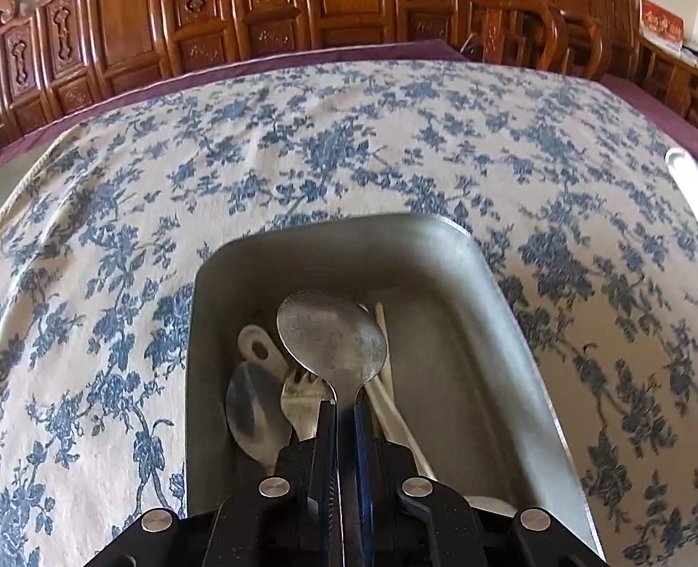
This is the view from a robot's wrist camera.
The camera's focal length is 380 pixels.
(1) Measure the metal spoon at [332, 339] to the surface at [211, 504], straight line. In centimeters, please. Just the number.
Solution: 7.8
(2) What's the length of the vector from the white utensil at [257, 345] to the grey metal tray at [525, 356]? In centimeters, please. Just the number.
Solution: 11.8
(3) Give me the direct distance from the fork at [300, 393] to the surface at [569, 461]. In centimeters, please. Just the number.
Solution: 11.4
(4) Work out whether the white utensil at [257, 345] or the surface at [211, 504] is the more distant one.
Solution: white utensil at [257, 345]
